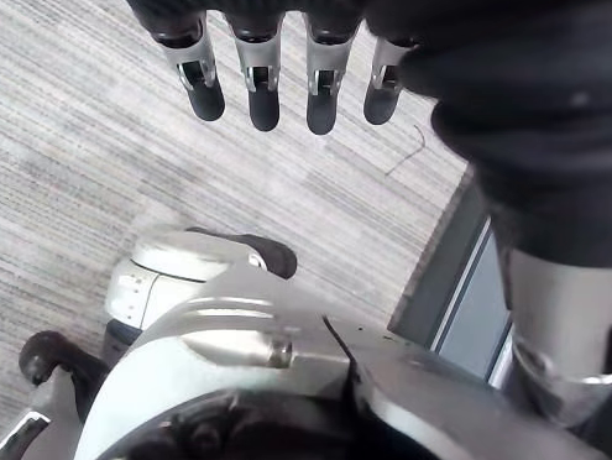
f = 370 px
If you measured from the camera, would the spot at pixel [411, 178] or the spot at pixel [205, 38] be closer? Answer in a sentence. -> Comparing the spot at pixel [411, 178] and the spot at pixel [205, 38], the smaller distance from the camera belongs to the spot at pixel [205, 38].
Say how far the spot at pixel [411, 178] is from the spot at pixel [275, 306]. Answer in a sentence. -> distance from the spot at pixel [411, 178] to the spot at pixel [275, 306] is roughly 57.4 cm
Given the spot at pixel [263, 233] and the spot at pixel [275, 306], return the one farther from the camera. Answer in a sentence. -> Of the spot at pixel [263, 233] and the spot at pixel [275, 306], the one with the larger depth is the spot at pixel [263, 233].
Which is nearer to the camera, would you say: the spot at pixel [354, 120] or the spot at pixel [58, 220]? Answer in a sentence. -> Depth-wise, of the spot at pixel [354, 120] and the spot at pixel [58, 220], the nearer is the spot at pixel [58, 220].
